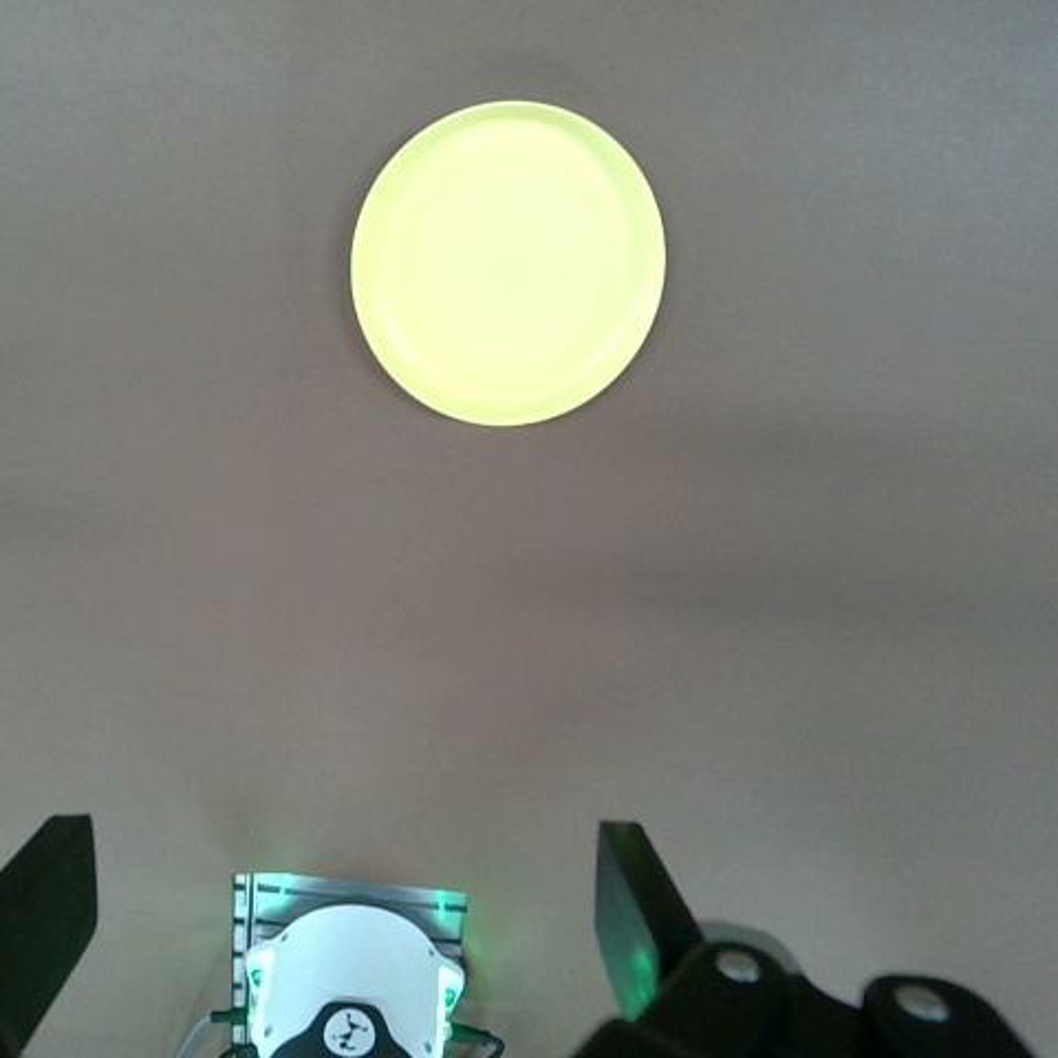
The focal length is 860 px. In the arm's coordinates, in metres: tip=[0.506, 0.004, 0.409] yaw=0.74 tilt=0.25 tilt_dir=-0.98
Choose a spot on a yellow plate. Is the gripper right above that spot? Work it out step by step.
Yellow plate: pixel (510, 236)
Where the gripper would land: (410, 397)
Offset right in the picture ≈ 0.060 m
Offset up in the picture ≈ 0.098 m
Picture right, in the arm's axes = (cos(yaw), sin(yaw)) = (cos(0.74), sin(0.74)) = (0.738, 0.674)
Picture up, in the arm's axes = (-sin(yaw), cos(yaw)) = (-0.674, 0.738)
Move = offset right · picture right + offset up · picture up = 0.060 · (0.738, 0.674) + 0.098 · (-0.674, 0.738) = (-0.022, 0.113) m
Goal = tip + move = (0.506, 0.004) + (-0.022, 0.113) = (0.484, 0.117) m
Distance to move = √((-0.022)² + 0.113²) = 0.115 m
Lined up (within 0.02 m)? 0.115 ≥ 0.02, so no
